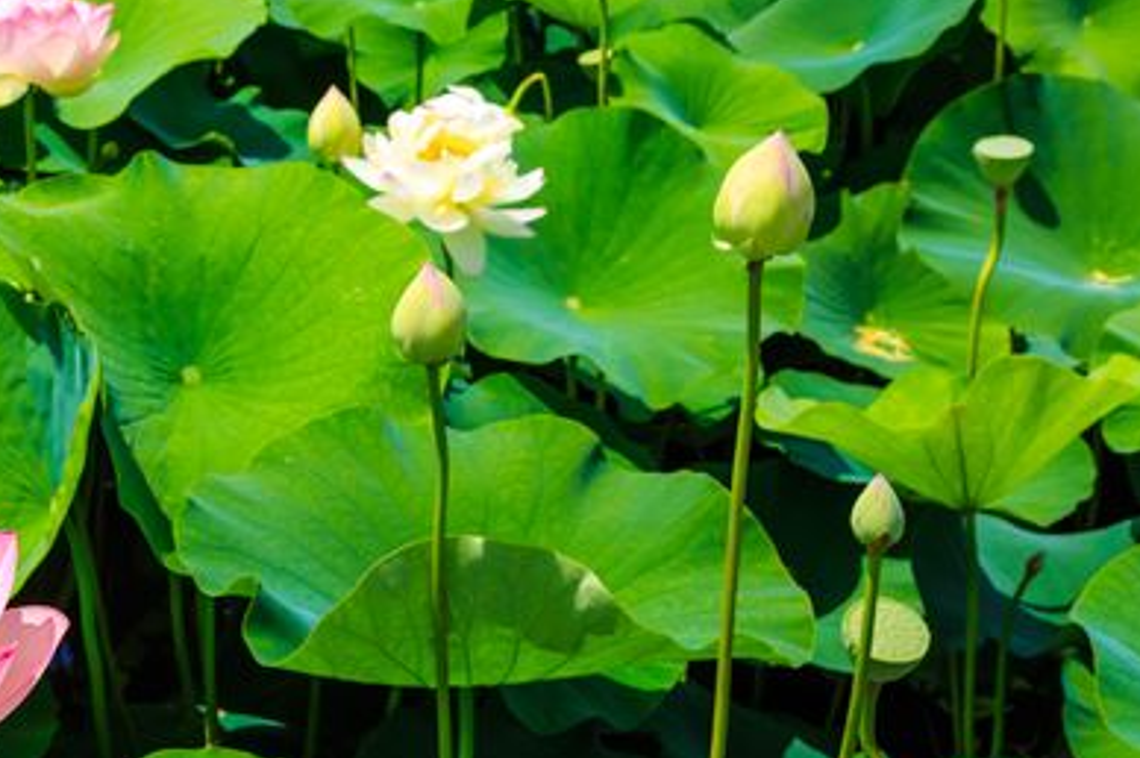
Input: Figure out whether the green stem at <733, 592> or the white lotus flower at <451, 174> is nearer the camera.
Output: green stem
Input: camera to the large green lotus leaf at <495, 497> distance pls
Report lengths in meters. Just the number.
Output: 2.300
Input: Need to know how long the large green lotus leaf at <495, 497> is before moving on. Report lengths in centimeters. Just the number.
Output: 45.7
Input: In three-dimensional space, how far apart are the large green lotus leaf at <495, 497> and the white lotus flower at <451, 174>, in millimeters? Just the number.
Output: 280
